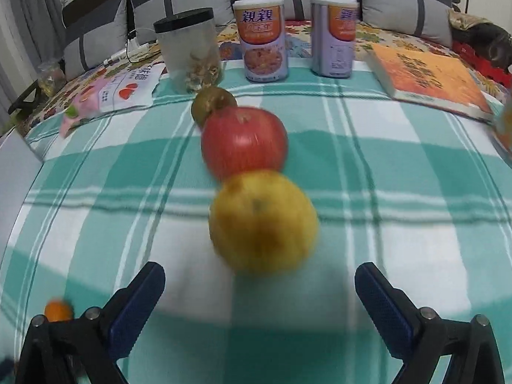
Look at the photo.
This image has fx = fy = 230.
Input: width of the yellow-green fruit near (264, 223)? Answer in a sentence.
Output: In reality, the yellow-green fruit near (264, 223) is 6.0 cm wide.
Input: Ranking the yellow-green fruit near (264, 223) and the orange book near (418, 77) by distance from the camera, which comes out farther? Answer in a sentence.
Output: Between the yellow-green fruit near (264, 223) and the orange book near (418, 77), the more distant from the lens is the orange book.
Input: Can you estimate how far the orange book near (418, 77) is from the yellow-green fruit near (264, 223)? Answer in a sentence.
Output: The distance separating the yellow-green fruit near (264, 223) and the orange book near (418, 77) is roughly 31.7 cm.
